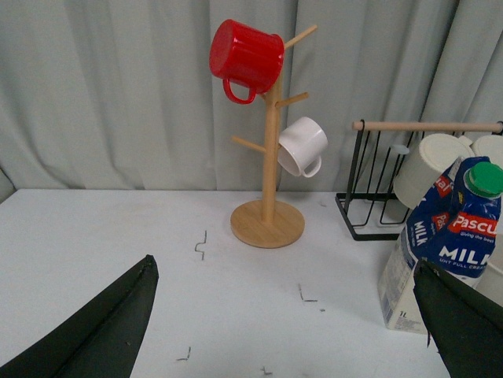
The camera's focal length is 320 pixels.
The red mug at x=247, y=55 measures 9.0 centimeters across.
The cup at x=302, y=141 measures 8.4 centimeters across.
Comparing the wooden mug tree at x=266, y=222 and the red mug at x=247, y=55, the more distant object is the wooden mug tree.
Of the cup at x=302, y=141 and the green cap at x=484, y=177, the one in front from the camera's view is the green cap.
